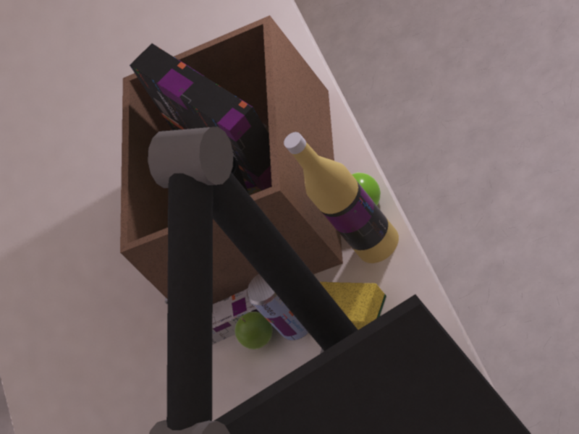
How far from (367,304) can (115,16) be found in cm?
110.3

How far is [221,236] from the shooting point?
9.801ft

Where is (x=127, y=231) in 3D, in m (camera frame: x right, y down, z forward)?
(-0.269, 0.025, 3.027)

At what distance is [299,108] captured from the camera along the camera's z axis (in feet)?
10.266

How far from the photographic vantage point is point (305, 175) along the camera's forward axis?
2.886m

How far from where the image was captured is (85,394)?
3181 millimetres

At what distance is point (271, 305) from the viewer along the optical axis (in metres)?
2.931

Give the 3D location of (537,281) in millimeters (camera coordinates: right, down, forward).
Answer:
(491, 127, 3623)

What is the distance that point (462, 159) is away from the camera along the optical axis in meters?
3.904

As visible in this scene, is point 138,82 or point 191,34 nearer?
point 138,82

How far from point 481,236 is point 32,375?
101.1 cm

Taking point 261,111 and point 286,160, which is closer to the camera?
point 286,160

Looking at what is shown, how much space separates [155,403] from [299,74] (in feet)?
2.047

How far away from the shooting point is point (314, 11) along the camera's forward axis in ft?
14.478

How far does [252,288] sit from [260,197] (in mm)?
153

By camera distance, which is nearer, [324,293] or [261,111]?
[324,293]

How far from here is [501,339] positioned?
11.763ft
